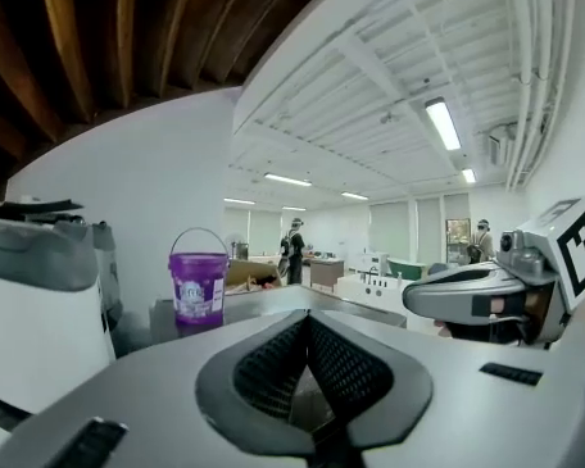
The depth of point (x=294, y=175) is 4.35 m.
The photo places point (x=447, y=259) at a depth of 4.52 m.
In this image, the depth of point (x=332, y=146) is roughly 3.08 m.
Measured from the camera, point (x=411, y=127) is 2.18 m away.
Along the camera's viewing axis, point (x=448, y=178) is 3.76 m out.
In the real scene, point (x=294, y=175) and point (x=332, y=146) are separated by 1.44 m, point to point.
